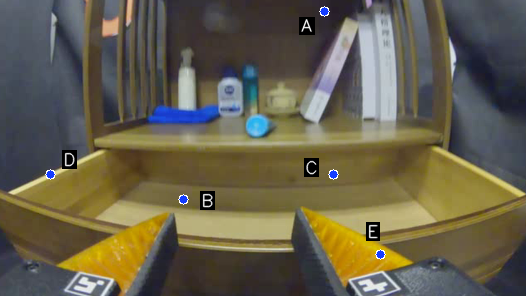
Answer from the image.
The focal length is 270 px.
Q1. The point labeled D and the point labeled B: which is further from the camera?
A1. the point labeled B

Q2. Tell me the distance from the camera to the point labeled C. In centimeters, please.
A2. 45.9 centimeters

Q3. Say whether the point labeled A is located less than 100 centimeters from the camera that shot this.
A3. yep

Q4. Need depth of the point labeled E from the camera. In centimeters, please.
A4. 9.9 centimeters

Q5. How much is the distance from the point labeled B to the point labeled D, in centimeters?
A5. 21.9 centimeters

